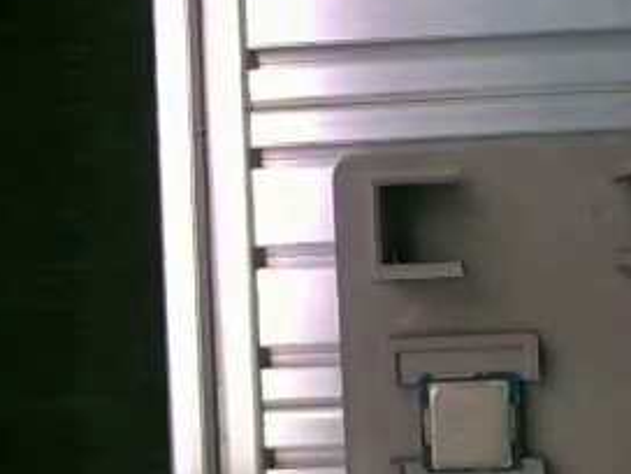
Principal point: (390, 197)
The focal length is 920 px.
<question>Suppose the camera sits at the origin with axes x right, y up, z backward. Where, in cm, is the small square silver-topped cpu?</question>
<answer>(2.9, -8.2, -34.1)</answer>
